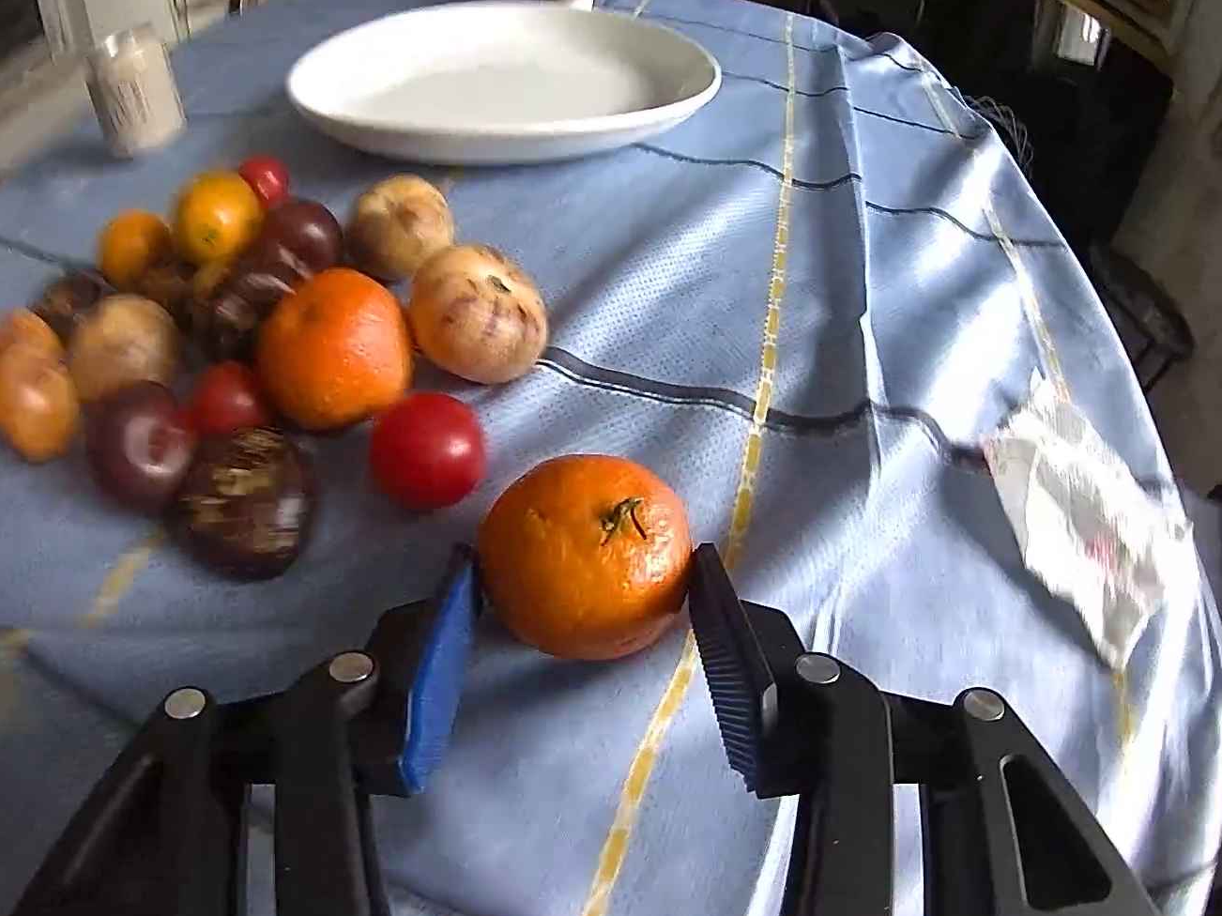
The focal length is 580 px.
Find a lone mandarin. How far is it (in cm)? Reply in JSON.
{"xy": [587, 557], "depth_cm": 10.4}
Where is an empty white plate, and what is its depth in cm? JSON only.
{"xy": [505, 79], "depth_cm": 32.8}
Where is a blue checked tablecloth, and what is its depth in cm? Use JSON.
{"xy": [847, 299], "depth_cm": 21.2}
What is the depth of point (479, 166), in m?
0.264
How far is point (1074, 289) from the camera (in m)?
0.226
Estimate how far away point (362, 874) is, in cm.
3.9
